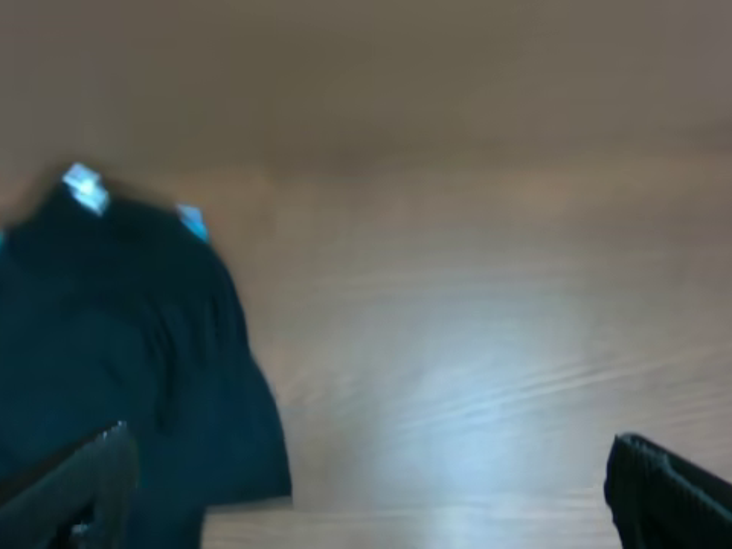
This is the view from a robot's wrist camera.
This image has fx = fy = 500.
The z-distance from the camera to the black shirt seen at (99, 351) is 48.4 cm.
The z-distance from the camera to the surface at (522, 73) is 45.3 cm.
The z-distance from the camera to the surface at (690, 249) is 54.3 cm.
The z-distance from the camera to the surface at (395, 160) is 58.0 cm.
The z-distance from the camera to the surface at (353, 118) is 50.1 cm.
